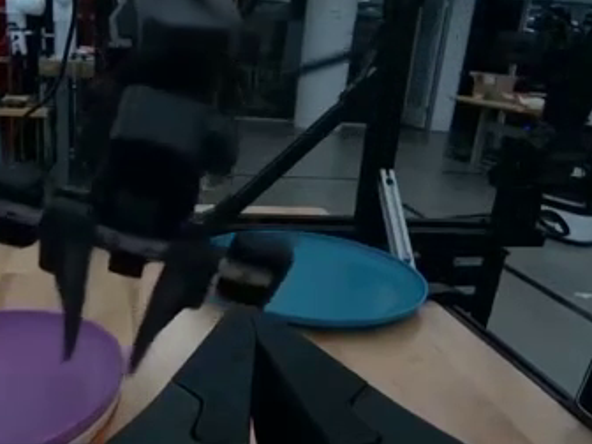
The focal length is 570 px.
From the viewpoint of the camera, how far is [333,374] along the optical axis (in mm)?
79

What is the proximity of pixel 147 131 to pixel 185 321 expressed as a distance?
29.5 cm

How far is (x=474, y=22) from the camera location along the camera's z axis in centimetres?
531.5

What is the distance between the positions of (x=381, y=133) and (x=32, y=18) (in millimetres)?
2524

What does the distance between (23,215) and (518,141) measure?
2.411ft

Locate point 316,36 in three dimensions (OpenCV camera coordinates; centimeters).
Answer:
(14.5, -155.3, 492.0)

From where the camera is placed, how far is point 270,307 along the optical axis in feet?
1.93

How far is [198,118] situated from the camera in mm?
300

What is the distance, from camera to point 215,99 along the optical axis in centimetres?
32.4

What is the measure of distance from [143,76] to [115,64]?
0.02m

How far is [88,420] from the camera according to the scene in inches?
12.39

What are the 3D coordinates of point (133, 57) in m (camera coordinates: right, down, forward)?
(-0.093, -0.093, 0.316)

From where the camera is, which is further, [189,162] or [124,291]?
[124,291]

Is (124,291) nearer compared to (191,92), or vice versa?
(191,92)

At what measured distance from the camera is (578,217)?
4.09 m

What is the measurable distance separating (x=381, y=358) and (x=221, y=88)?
30.0cm

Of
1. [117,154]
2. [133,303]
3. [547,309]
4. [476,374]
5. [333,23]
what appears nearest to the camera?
[117,154]

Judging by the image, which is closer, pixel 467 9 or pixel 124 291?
pixel 124 291

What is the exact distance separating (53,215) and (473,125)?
210.41 inches

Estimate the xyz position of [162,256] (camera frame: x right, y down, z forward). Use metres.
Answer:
(-0.076, 0.019, 0.318)

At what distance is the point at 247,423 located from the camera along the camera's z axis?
64mm

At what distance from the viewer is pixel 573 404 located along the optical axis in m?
0.47

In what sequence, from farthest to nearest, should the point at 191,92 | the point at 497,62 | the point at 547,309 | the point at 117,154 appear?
the point at 497,62, the point at 547,309, the point at 191,92, the point at 117,154
